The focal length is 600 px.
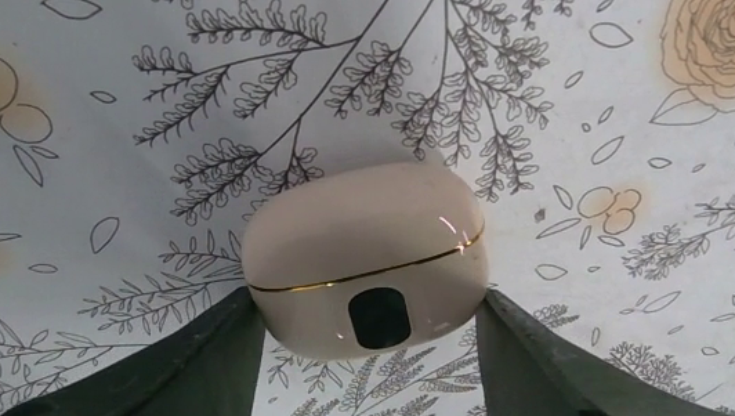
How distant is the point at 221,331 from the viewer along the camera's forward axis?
0.356 feet

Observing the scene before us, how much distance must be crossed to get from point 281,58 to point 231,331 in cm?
5.4

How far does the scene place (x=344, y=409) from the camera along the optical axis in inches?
7.02

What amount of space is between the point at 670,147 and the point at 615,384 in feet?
0.26

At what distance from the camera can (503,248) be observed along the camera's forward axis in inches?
5.96

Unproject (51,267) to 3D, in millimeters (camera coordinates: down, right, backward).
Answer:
(14, -74, -140)

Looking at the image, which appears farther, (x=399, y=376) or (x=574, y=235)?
(x=399, y=376)

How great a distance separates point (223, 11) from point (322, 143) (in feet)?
0.11

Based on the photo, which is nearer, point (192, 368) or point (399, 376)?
point (192, 368)

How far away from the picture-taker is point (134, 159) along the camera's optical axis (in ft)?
0.42

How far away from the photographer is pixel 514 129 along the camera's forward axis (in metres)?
0.13

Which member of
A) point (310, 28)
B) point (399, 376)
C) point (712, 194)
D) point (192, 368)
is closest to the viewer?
point (192, 368)

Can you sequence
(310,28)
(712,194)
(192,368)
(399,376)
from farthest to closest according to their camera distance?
(399,376)
(712,194)
(310,28)
(192,368)

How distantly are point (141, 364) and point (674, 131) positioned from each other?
0.409ft

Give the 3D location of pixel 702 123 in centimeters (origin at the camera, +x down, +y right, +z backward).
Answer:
(-2.0, 7.9, -13.8)

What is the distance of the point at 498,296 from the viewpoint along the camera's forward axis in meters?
0.13

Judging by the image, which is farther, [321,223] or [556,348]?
[321,223]

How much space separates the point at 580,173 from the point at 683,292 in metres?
0.06

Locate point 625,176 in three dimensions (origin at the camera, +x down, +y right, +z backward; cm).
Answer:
(-0.8, 6.3, -14.4)

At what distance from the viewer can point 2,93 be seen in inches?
4.63

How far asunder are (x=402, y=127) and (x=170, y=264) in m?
0.07

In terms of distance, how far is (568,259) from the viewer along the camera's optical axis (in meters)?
0.16

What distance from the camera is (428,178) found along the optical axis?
12.4 centimetres
